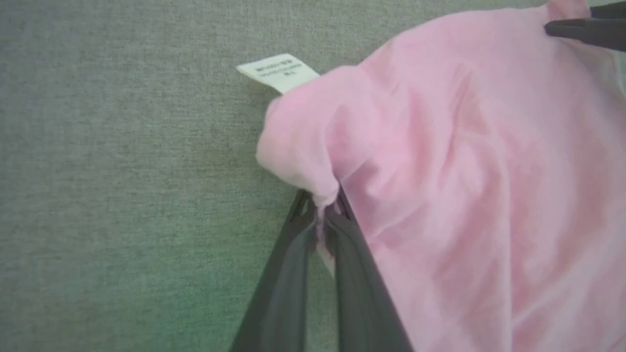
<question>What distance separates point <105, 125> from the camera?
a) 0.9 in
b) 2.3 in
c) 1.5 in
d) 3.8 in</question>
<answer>d</answer>
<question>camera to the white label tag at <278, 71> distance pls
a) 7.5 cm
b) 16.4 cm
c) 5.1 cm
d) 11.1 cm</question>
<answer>d</answer>
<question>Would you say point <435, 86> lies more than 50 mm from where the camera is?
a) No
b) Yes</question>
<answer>b</answer>
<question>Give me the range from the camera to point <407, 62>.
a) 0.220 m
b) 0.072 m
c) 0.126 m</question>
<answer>c</answer>
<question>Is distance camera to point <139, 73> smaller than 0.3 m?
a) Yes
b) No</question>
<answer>a</answer>
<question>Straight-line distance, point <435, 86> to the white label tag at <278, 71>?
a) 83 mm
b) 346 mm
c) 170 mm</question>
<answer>a</answer>
